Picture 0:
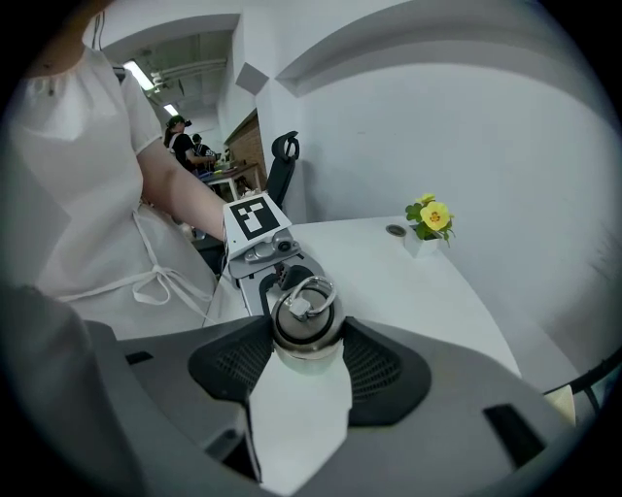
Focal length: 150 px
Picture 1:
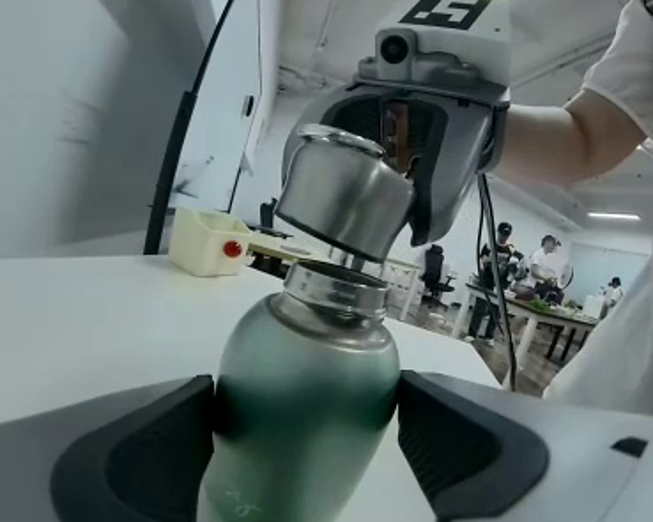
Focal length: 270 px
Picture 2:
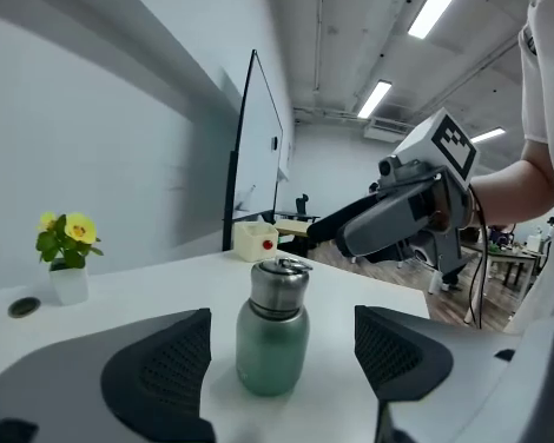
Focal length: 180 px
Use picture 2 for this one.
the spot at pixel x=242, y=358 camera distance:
0.15 m
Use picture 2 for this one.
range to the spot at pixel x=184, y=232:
0.97 m
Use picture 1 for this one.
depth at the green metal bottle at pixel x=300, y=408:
0.08 m
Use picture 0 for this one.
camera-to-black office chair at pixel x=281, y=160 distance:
0.76 m
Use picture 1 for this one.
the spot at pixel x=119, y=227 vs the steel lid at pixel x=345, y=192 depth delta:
0.84 m
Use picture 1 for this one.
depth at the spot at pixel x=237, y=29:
0.71 m
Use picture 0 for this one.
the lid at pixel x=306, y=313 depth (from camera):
0.09 m
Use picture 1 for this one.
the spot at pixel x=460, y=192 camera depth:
0.10 m
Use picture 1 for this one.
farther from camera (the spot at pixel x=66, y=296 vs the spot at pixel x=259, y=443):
the spot at pixel x=66, y=296
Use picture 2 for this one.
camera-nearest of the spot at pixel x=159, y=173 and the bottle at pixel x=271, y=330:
the bottle at pixel x=271, y=330
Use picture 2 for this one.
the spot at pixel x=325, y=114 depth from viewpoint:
4.08 m
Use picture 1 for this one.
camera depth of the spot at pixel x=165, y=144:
1.12 m
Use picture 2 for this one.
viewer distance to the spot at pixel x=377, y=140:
4.39 m
